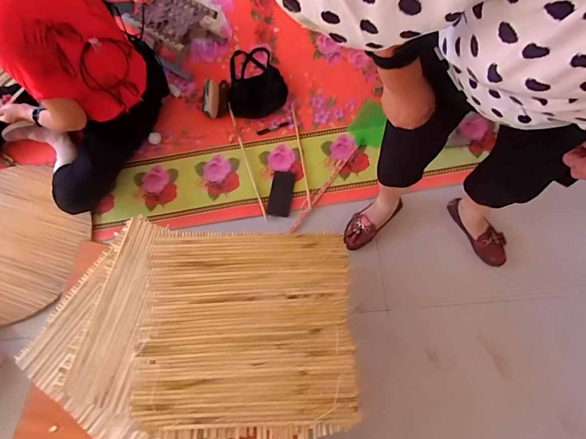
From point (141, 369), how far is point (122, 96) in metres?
0.82

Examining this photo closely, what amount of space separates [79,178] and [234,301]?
2.246ft

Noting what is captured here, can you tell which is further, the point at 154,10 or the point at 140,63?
the point at 154,10

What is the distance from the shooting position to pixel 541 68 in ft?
0.78

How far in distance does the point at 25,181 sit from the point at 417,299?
4.818ft

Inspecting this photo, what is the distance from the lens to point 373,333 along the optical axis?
1.19 m

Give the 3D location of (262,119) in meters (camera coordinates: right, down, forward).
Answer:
(-0.119, -0.388, 1.390)

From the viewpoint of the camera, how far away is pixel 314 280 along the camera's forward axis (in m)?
0.96

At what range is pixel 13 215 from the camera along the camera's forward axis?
1.32m

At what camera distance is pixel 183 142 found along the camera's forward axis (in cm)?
136.9

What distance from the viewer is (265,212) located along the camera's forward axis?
1.30 m

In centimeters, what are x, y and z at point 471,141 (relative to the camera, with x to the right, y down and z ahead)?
(63.9, -28.2, 131.9)

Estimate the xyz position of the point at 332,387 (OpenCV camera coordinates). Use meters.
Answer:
(0.095, 0.404, 0.910)

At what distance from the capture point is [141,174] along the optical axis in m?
1.34

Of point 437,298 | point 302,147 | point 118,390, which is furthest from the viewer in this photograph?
point 302,147

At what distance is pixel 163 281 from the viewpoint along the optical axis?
92.0 cm

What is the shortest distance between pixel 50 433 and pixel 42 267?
56.4 cm

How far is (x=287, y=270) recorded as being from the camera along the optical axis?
961 millimetres

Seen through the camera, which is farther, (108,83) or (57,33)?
(108,83)

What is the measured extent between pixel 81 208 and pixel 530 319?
158.3 cm

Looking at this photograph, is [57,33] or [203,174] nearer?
[57,33]

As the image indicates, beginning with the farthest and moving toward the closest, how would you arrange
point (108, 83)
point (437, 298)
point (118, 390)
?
point (437, 298) > point (108, 83) > point (118, 390)

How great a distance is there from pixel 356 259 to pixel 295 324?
398mm
